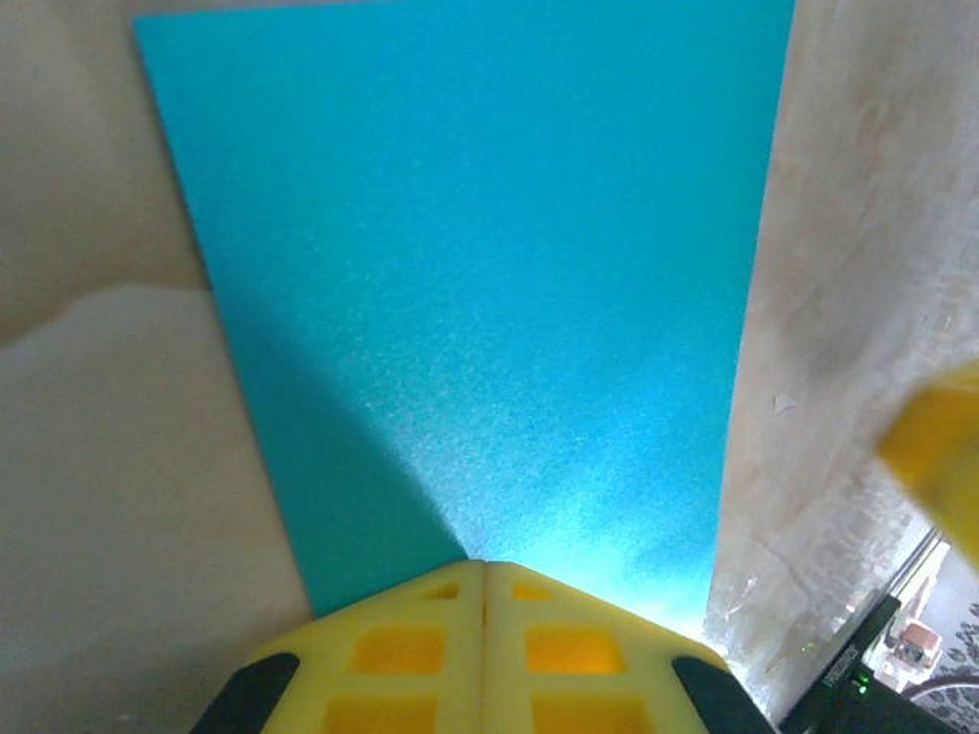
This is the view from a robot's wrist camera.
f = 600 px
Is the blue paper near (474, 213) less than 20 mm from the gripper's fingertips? nope
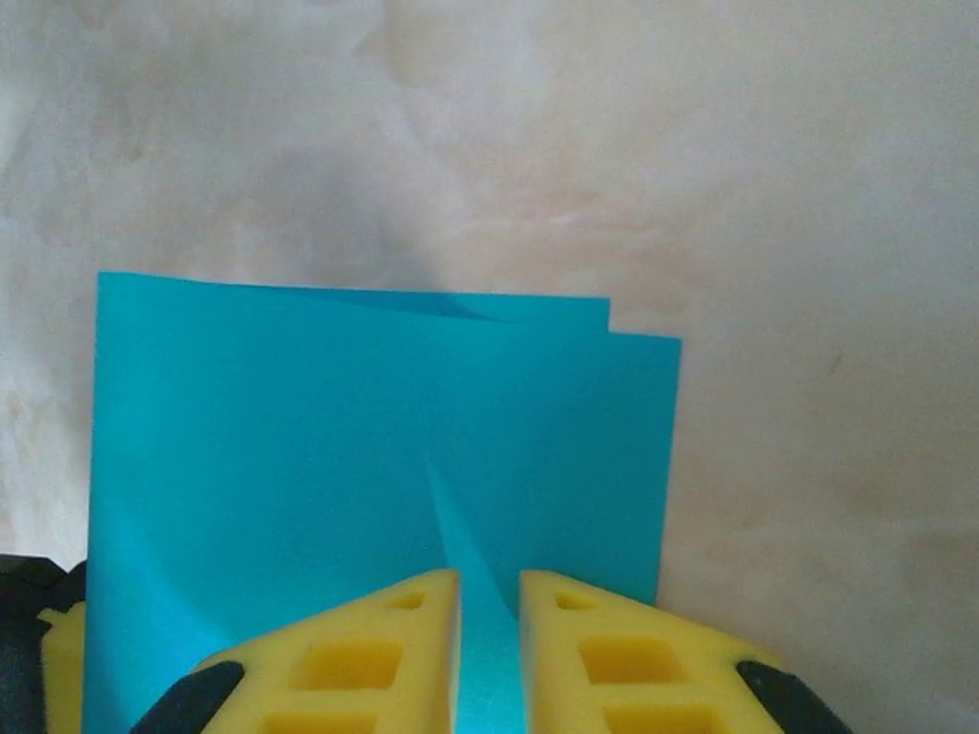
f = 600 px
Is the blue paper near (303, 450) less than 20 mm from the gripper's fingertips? nope
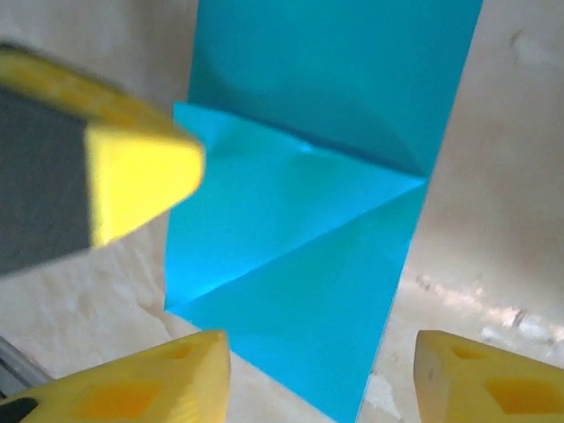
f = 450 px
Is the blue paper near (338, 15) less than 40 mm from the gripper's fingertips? nope
